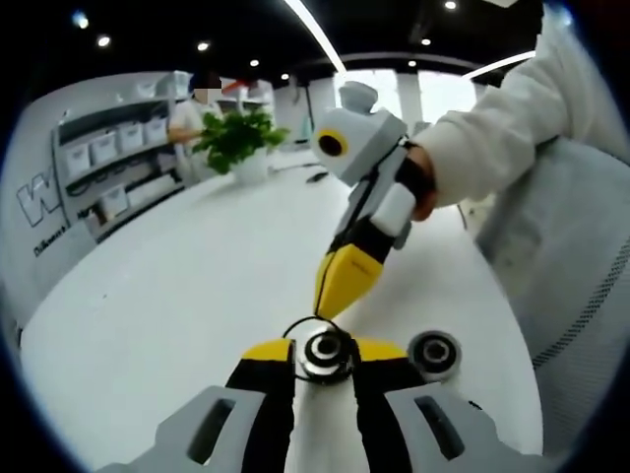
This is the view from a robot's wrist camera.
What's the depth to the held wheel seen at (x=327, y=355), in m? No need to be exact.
0.13 meters

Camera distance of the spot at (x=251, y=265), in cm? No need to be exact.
27 centimeters

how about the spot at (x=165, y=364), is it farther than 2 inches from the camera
yes

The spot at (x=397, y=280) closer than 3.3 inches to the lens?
no

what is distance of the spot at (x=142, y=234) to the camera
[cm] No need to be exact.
48 centimeters

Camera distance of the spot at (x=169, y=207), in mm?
704 millimeters

